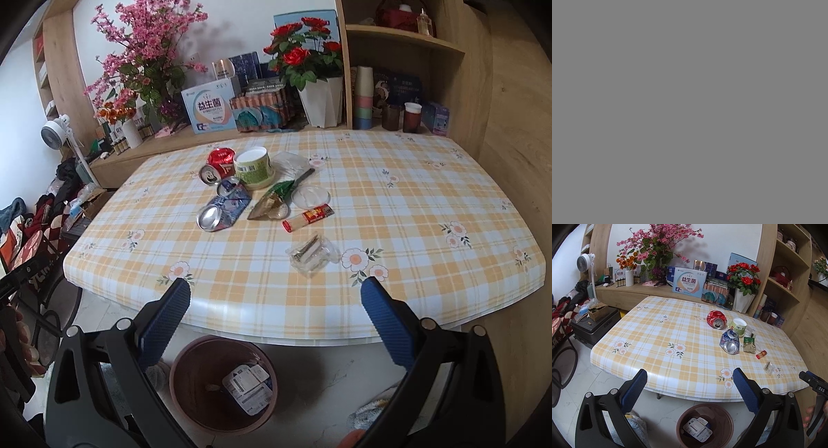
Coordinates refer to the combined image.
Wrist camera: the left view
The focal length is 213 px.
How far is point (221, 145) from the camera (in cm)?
66.0
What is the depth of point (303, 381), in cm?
52.8
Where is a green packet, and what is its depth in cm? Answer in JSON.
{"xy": [272, 200], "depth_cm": 35.5}
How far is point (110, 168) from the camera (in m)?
1.17
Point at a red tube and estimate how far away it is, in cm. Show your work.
Position in the image: (308, 217)
Edge pixels: (283, 228), (331, 208)
Span in the image = sqrt((331 - 283)^2 + (228 - 208)^2) = 52 px
Actual span: about 8.8 cm
Distance from the camera = focal length * actual span / span in the image = 213 * 8.8 / 52 = 36.0 cm
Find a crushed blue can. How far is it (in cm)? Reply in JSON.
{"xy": [224, 208], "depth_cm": 38.9}
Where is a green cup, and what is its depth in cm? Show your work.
Position in the image: (253, 167)
Edge pixels: (235, 176), (270, 163)
Span in the image = sqrt((270 - 235)^2 + (176 - 163)^2) = 37 px
Actual span: about 7.6 cm
Distance from the camera = focal length * actual span / span in the image = 213 * 7.6 / 37 = 43.8 cm
